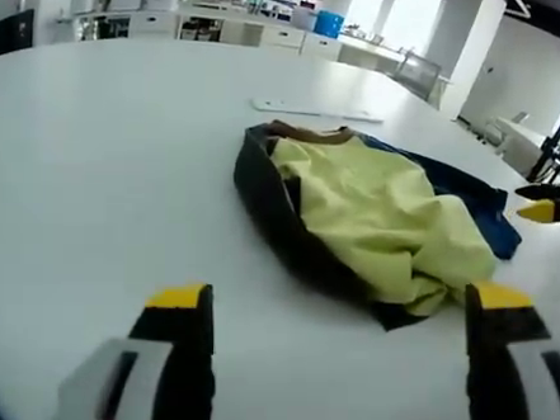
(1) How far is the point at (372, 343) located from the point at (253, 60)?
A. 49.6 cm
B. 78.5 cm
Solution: B. 78.5 cm
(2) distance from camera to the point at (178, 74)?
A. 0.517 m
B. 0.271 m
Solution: A. 0.517 m
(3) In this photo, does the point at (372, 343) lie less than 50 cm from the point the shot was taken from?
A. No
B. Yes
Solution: B. Yes
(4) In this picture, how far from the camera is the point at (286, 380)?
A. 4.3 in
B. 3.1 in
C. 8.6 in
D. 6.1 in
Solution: D. 6.1 in
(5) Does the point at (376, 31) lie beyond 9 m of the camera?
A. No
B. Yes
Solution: A. No
